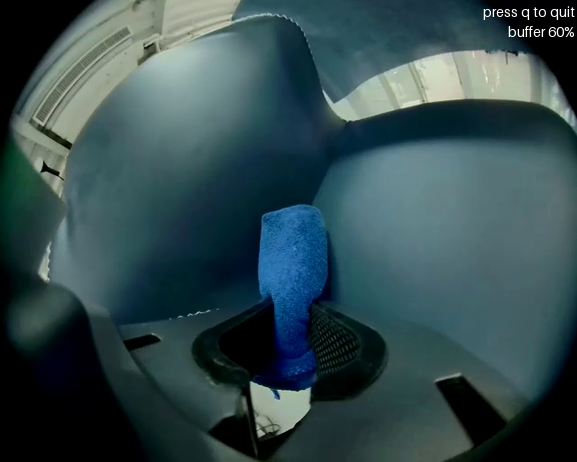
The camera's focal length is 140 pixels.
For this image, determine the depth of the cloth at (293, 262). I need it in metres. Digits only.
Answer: 0.101
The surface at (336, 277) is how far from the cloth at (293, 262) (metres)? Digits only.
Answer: 0.051
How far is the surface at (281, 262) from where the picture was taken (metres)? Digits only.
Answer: 0.104
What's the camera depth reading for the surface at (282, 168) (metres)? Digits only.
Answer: 0.161
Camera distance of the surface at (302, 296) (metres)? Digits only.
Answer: 0.092
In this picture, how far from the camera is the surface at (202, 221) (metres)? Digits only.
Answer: 0.123
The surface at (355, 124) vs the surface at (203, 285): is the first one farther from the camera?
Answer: yes
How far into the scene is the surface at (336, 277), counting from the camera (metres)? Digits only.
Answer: 0.123
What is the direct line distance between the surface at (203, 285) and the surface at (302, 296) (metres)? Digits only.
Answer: 0.108
